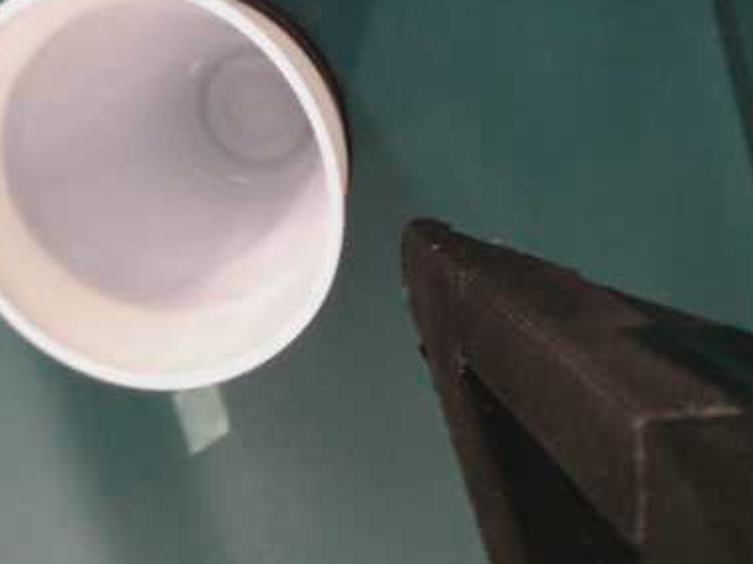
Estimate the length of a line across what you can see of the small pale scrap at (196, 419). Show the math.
Physical span ≈ 1.3 cm
Opposite edges: (179, 425), (226, 411)
Span in the image = sqrt((226 - 179)^2 + (425 - 411)^2) = 49 px
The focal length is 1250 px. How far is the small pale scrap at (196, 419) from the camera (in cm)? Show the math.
Depth = focal length * physical span / span in the image = 1250 * 1.3 / 49 = 33.2 cm
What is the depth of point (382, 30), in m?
0.309
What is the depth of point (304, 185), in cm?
29.6
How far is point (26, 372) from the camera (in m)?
0.334
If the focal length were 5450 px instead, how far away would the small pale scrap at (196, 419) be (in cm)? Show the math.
Depth = focal length * physical span / span in the image = 5450 * 1.3 / 49 = 144.6 cm
